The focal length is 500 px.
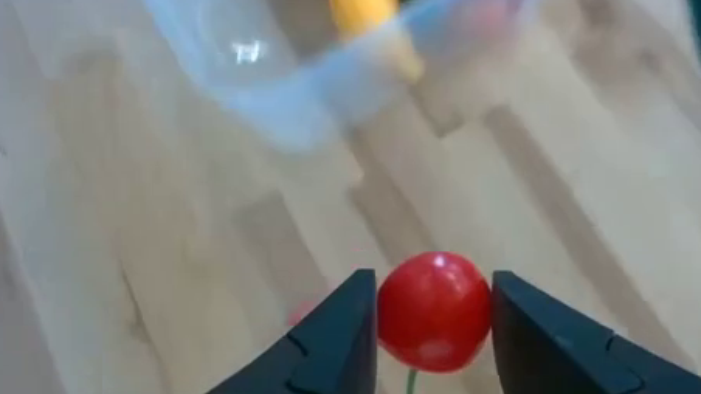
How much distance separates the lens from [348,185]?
266 millimetres

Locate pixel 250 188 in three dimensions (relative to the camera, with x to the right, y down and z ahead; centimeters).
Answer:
(-5.2, -0.4, 27.1)

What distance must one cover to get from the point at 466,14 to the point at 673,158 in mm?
134

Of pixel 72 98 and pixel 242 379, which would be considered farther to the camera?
pixel 72 98

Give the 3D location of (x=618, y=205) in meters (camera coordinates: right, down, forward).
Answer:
(0.138, 0.004, 0.248)

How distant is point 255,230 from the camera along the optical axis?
26.4 cm

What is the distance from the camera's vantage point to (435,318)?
10.0cm

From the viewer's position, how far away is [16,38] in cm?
31.3

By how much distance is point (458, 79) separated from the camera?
277 mm

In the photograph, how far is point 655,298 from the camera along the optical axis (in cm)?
23.3

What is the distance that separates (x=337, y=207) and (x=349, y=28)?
91 millimetres

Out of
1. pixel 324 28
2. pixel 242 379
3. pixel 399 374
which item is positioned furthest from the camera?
pixel 324 28

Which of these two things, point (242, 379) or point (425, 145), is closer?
point (242, 379)

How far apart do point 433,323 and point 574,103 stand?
0.212 metres

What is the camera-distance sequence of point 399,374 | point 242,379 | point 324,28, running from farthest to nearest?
point 324,28
point 399,374
point 242,379

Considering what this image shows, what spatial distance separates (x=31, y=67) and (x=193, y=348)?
0.621 feet

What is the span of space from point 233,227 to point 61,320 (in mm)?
94

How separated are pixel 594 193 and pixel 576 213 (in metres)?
0.015

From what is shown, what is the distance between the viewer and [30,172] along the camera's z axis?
0.941 feet

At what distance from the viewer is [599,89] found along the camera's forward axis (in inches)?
10.53

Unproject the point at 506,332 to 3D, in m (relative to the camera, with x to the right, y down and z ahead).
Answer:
(0.029, 0.025, 0.091)

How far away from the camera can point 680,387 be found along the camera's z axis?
2.22 inches
